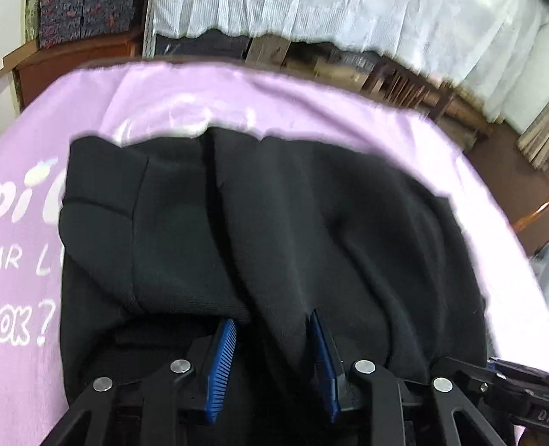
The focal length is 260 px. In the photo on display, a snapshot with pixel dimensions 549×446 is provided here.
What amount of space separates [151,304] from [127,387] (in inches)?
2.13

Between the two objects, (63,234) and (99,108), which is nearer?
(63,234)

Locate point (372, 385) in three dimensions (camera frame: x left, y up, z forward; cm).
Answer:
(-2.9, -4.6, 6.2)

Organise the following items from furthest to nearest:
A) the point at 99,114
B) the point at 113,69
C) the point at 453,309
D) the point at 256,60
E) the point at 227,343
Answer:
1. the point at 256,60
2. the point at 113,69
3. the point at 99,114
4. the point at 453,309
5. the point at 227,343

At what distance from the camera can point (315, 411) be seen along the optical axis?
10.6 cm

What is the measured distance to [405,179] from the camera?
204mm

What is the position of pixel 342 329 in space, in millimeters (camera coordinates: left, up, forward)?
(-36, -56, 129)

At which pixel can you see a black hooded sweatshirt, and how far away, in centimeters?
(315, 233), 16.5 centimeters

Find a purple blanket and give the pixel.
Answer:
[6,301]

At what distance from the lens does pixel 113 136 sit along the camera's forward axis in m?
0.236

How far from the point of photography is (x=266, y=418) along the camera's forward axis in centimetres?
11.3

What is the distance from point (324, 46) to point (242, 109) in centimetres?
87.6

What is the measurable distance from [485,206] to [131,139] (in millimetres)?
590

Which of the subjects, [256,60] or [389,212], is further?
[256,60]

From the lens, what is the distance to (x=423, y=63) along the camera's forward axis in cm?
91.7

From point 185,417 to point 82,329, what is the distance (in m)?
0.087

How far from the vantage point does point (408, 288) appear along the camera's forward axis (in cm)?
15.4

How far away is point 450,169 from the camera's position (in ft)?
1.452

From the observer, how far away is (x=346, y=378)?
69mm
